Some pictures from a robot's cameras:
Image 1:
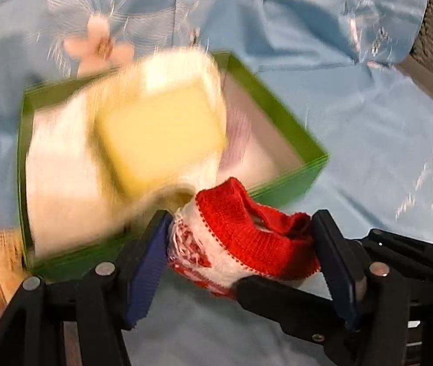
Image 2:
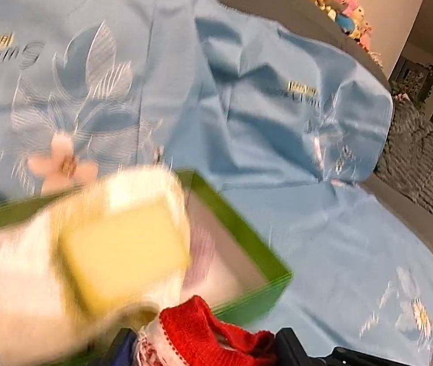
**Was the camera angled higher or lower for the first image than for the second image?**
lower

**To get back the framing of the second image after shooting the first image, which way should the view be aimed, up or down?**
up

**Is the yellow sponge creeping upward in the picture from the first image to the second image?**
no

